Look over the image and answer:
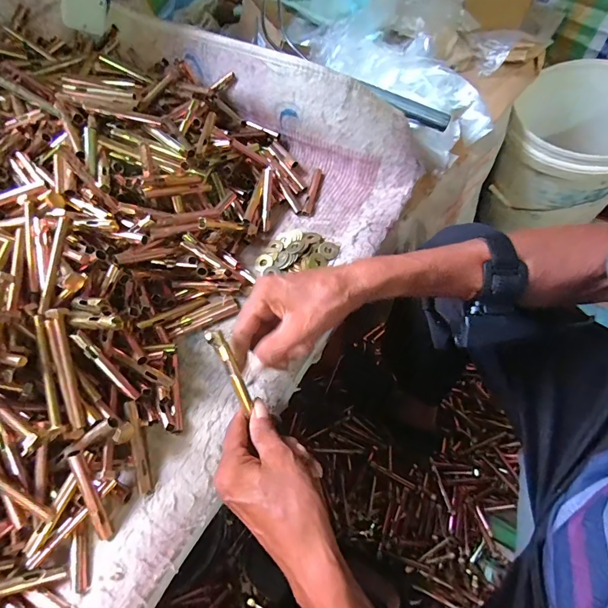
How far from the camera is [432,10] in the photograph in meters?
0.72

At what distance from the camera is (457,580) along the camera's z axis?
68.3cm

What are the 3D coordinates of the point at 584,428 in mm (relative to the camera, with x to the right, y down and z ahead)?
(308, 138, 405)

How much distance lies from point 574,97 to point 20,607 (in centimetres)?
133.5

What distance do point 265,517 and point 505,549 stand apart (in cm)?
66.2

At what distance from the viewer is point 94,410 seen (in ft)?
1.09

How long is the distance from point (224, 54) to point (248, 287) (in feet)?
1.16

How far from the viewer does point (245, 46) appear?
512 millimetres

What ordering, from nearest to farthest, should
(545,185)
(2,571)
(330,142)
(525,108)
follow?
(2,571), (330,142), (545,185), (525,108)

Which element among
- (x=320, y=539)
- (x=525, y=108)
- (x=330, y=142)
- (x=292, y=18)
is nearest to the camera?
(x=320, y=539)

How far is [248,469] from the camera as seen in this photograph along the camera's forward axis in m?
0.28

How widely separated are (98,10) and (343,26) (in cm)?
41.0

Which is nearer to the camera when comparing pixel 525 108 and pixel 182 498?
pixel 182 498

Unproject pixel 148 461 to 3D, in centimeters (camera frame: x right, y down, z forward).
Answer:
(-14.9, 15.1, 35.2)

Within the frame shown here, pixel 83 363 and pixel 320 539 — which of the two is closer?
pixel 320 539

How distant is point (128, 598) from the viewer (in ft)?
1.00

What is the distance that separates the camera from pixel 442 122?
1.817 ft

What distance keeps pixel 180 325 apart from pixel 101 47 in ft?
1.66

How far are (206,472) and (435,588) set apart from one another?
592 mm

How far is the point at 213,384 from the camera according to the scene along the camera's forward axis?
39.8 centimetres

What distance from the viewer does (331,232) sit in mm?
495

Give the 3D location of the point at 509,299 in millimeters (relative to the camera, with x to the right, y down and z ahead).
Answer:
(185, -4, 330)

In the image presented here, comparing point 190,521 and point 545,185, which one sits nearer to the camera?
point 190,521
